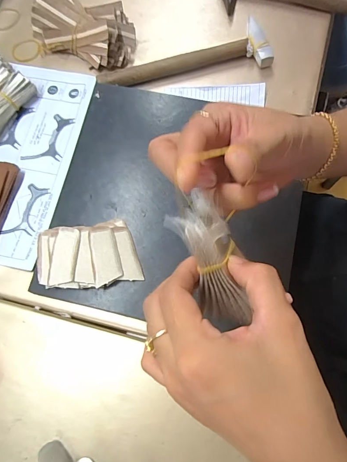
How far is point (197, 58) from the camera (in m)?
0.42
